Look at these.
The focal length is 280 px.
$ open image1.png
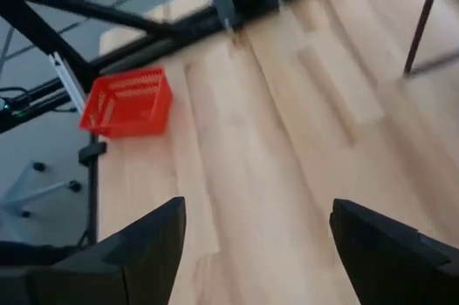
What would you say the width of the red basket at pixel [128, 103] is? about 6.2 inches
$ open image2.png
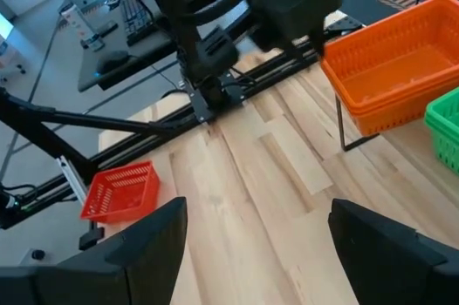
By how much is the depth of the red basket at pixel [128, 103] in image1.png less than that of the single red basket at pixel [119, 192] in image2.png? 3.6 inches
